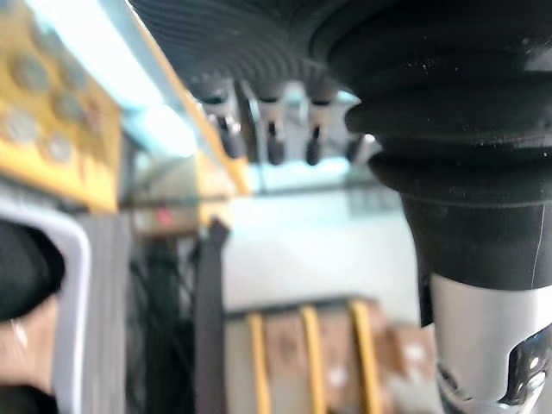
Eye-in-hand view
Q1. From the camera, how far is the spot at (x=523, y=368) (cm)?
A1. 9.1

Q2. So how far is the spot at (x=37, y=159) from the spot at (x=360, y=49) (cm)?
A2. 88.2

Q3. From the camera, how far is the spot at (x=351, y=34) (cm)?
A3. 6.1

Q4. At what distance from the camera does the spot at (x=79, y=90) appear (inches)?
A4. 32.6

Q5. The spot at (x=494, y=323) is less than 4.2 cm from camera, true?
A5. No

